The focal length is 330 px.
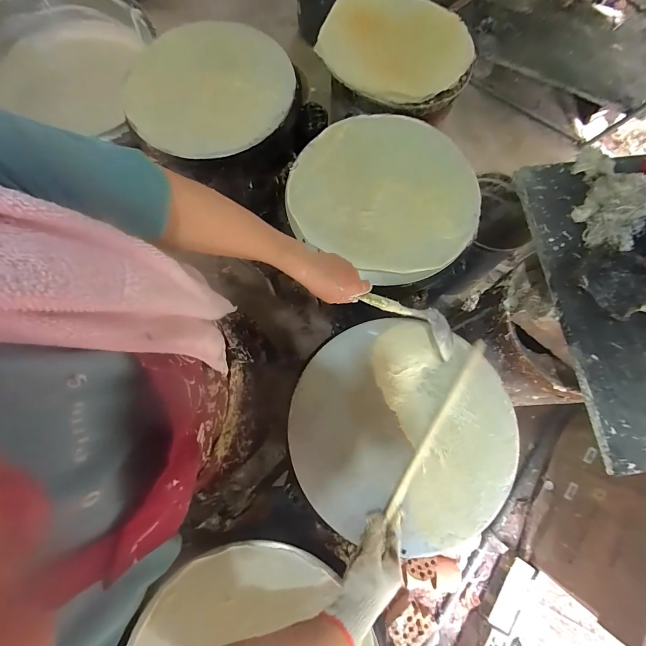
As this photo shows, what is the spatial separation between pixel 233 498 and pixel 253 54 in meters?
1.40

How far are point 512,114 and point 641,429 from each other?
164.3 centimetres

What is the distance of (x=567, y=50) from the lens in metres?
1.70

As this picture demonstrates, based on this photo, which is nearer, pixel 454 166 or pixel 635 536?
pixel 454 166

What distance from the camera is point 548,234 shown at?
66.9cm

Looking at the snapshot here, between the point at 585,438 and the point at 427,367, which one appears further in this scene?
the point at 585,438

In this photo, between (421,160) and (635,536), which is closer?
(421,160)

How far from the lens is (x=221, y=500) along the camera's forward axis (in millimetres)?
1275

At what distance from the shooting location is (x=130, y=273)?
255mm

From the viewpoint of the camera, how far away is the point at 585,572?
110.7cm

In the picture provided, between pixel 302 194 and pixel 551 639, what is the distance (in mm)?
1848

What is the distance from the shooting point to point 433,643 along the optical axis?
115.0 cm

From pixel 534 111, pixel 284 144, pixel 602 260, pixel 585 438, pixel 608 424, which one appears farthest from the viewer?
pixel 534 111

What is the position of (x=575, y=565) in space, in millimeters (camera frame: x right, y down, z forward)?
(863, 831, 1141)

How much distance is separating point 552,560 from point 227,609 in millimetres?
1268

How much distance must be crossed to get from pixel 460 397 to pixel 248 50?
0.89 metres

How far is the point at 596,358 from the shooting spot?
23.96 inches

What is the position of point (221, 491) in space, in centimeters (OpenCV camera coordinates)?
(-39.5, 65.7, 130.2)

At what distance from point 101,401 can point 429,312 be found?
47.6 cm

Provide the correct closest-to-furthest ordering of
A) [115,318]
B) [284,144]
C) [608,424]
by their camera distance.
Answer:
[115,318]
[608,424]
[284,144]

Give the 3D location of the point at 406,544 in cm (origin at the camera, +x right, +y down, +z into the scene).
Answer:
(13.4, 35.8, 54.0)

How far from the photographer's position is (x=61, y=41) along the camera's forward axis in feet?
3.47

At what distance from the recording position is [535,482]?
4.307 ft
